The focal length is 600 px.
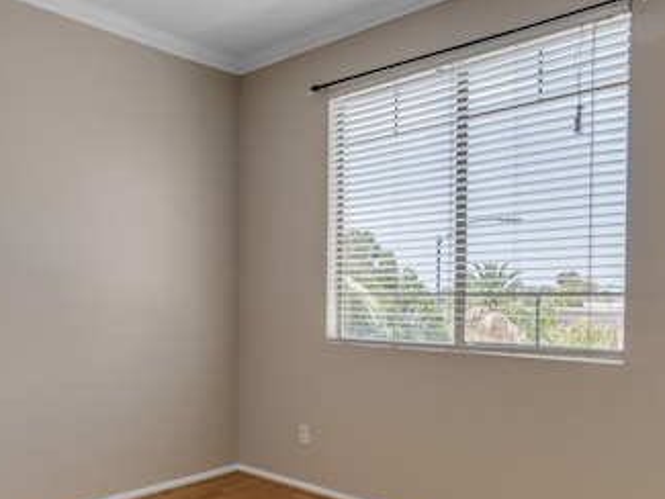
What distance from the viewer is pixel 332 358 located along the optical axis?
3.55 meters

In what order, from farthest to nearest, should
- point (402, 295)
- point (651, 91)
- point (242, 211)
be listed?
point (242, 211)
point (402, 295)
point (651, 91)

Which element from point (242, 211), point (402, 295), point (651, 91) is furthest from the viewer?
point (242, 211)

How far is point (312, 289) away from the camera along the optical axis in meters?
3.68

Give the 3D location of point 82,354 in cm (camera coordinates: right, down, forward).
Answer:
(-135, 57, 301)

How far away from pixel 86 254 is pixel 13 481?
1.23 meters

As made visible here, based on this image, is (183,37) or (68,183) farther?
(183,37)

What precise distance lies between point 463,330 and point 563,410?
22.2 inches

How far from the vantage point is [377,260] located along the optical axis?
3.48 m

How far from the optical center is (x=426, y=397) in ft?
10.5

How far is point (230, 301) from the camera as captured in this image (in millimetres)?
3961

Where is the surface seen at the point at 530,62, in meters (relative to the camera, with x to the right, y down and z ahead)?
(0.85, -0.83, 3.05)

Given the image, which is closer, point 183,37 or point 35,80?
point 35,80

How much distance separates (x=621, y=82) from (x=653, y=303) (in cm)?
91

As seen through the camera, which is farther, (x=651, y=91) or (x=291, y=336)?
(x=291, y=336)

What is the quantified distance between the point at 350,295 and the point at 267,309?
0.61 metres

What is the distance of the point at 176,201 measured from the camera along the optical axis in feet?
11.9

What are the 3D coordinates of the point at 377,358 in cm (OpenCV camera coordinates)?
(22, 61, 338)

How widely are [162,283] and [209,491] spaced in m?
1.31

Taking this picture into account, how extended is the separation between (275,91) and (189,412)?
2.12 metres

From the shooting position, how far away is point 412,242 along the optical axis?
11.0 ft

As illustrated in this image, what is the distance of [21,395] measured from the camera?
106 inches

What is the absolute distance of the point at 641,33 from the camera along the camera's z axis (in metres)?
2.77
